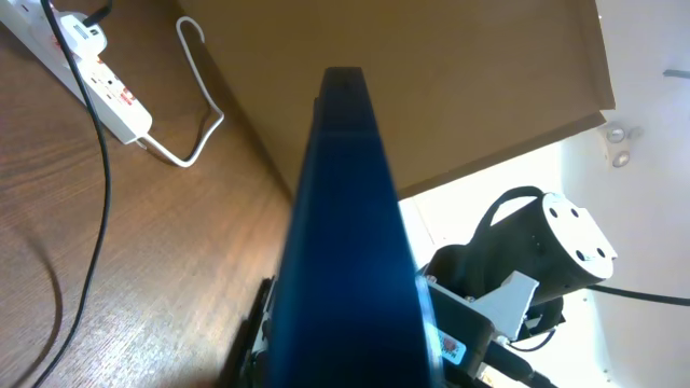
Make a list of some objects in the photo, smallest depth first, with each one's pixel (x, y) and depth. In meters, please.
- white power strip: [125, 116]; 0.443 m
- brown cardboard box: [457, 88]; 0.812 m

